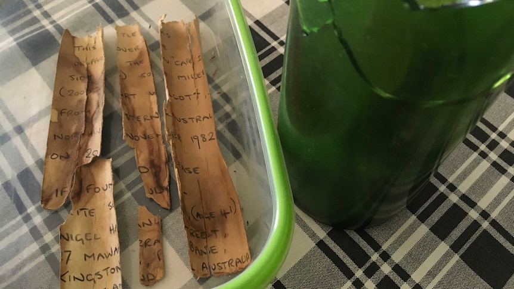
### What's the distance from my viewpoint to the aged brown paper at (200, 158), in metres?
0.345 m

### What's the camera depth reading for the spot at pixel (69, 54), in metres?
0.379 m

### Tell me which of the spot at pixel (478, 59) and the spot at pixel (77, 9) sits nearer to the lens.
the spot at pixel (478, 59)

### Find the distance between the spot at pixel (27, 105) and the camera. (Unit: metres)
0.369 m

